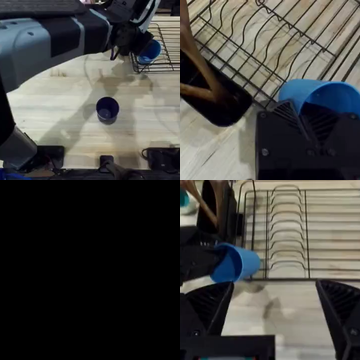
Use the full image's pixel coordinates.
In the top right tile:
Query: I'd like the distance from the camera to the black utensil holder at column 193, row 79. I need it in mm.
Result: roughly 304 millimetres
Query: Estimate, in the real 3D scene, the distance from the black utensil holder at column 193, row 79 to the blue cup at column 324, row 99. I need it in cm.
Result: roughly 21.5 centimetres
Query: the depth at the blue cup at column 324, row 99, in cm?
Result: roughly 22.0 centimetres
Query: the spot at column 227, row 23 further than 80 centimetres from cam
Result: no
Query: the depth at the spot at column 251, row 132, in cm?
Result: roughly 32.6 centimetres
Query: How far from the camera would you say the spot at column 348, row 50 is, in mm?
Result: roughly 408 millimetres
